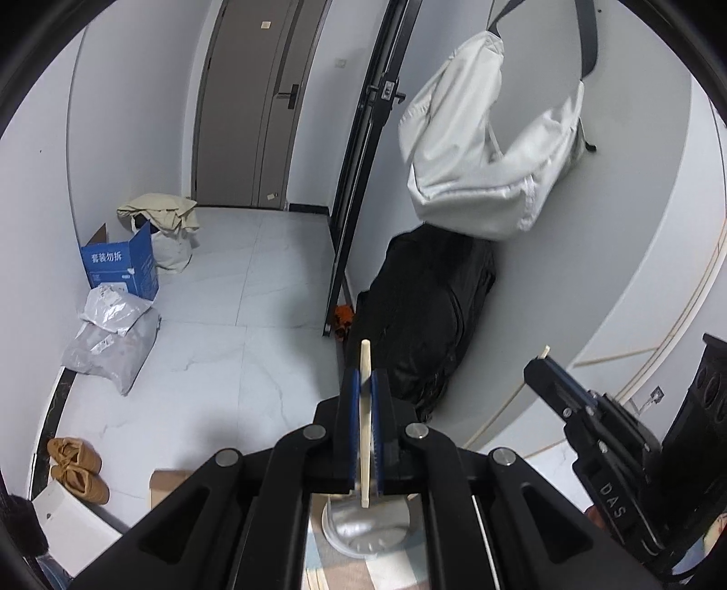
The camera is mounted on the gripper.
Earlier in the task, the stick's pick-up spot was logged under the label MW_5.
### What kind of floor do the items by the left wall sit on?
They sit on or beside a pale, marble-look tiled floor.

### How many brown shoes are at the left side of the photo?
Two shoes

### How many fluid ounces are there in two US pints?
Two US pints contain 32 US fluid ounces.

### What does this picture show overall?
A black gripper holds a thin pale stick above a round container, with bags, a blue box and brown footwear in the room beyond.

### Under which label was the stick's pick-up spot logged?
MW_5

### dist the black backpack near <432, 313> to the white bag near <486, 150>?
252 mm

